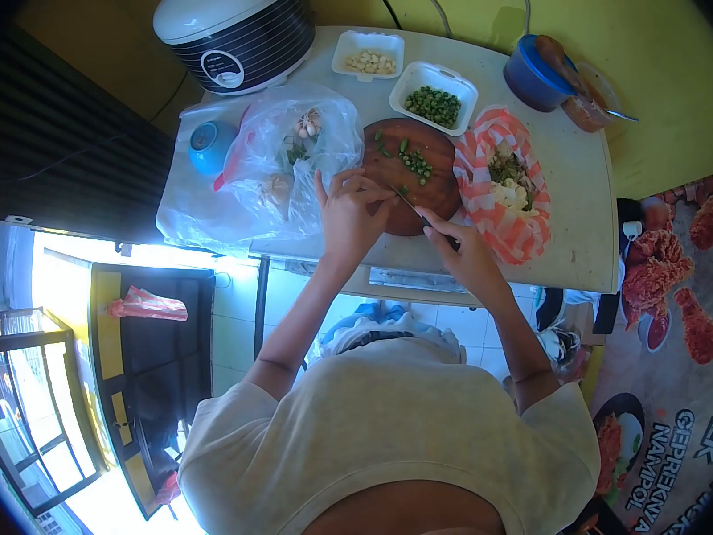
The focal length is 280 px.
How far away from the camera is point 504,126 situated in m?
0.346

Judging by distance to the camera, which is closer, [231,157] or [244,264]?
[231,157]

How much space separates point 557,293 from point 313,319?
1.511 metres

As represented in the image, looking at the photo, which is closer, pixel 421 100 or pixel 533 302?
pixel 421 100

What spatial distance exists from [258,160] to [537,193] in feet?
1.480

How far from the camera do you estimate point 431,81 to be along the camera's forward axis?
397 mm

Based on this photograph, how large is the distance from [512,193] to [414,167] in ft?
0.516

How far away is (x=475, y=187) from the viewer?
359 millimetres

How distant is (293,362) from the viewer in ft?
1.249

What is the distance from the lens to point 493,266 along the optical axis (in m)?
0.314

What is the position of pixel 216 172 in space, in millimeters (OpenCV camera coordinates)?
(-233, -157, 395)

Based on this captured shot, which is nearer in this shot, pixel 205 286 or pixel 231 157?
pixel 231 157

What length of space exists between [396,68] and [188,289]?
1330 mm

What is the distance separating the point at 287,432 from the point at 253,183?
0.333m

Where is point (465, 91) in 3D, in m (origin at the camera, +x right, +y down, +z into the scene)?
(0.190, -0.306, 0.381)

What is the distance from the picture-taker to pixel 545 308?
1.281 metres

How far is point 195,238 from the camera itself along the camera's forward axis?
392 mm

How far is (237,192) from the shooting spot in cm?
39.1

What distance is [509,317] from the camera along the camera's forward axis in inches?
12.66

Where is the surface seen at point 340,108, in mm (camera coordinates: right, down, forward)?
(-24, -232, 354)

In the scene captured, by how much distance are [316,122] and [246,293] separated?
118.7cm
